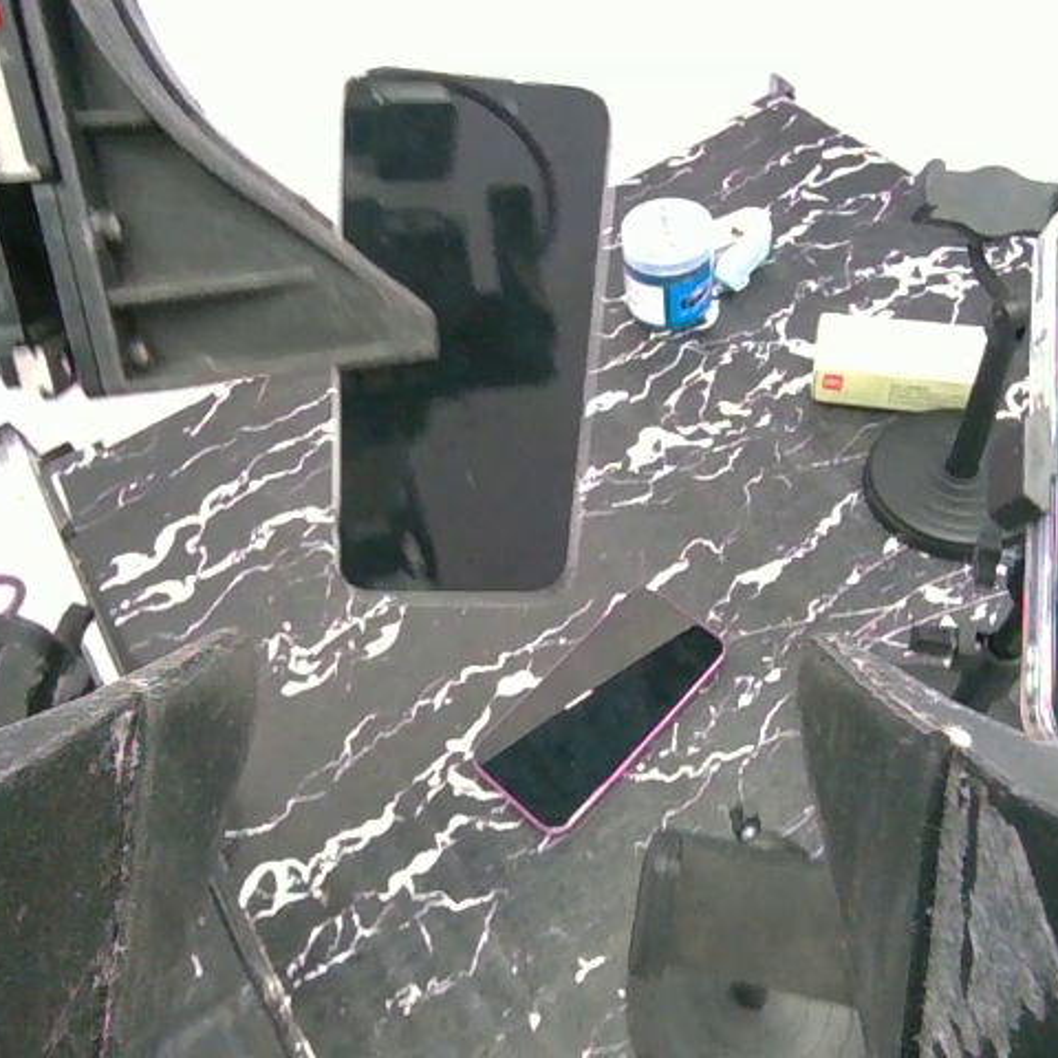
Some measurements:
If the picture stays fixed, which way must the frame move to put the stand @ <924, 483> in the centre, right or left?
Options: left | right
right

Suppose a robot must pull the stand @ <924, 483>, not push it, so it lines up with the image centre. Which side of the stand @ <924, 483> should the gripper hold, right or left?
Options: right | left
left

